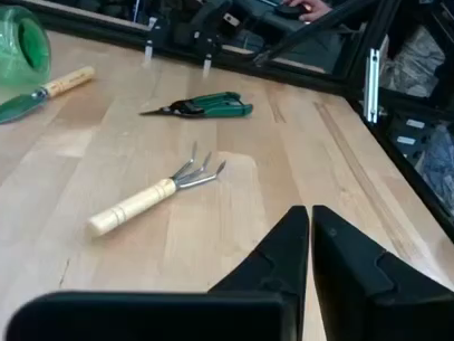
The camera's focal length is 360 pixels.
Is the light wooden handle located at (x=127, y=209) located at the right of the gripper, in this picture? Reply YES or NO.
NO
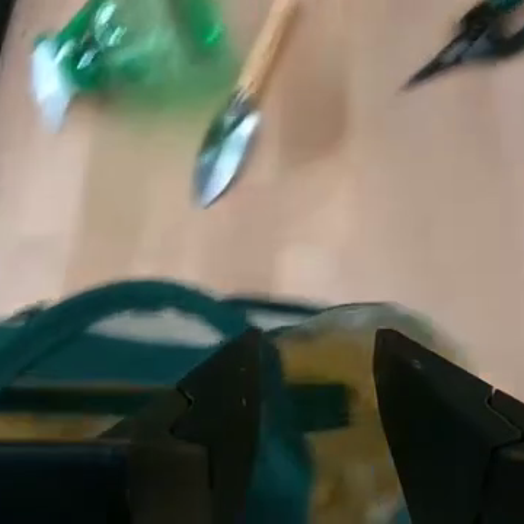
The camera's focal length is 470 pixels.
Is the light wooden handle located at (x=264, y=51) located at the right of the gripper, in this picture? Reply YES or NO.
NO
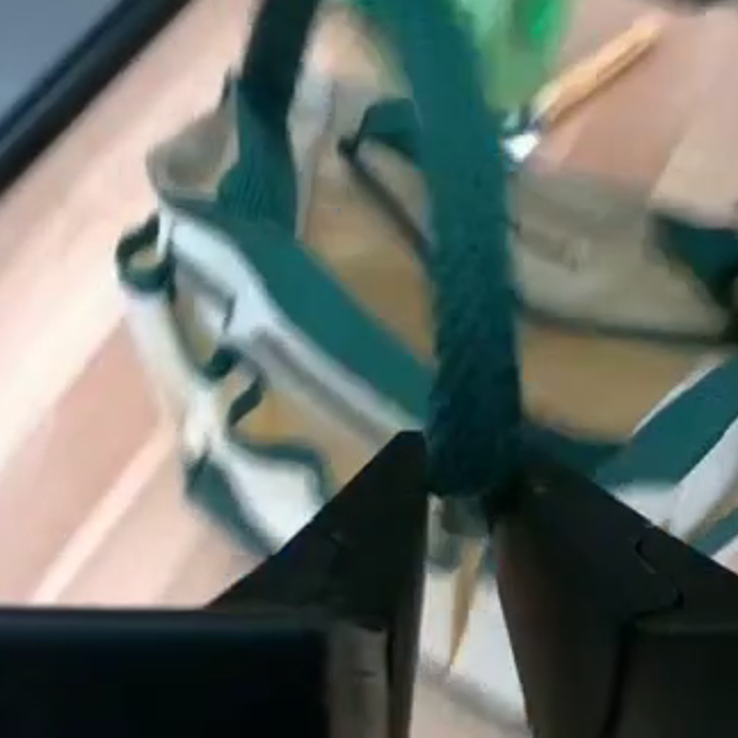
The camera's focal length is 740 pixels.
Is the light wooden handle located at (x=588, y=76) located at the right of the gripper, in this picture? Reply YES or NO.
YES
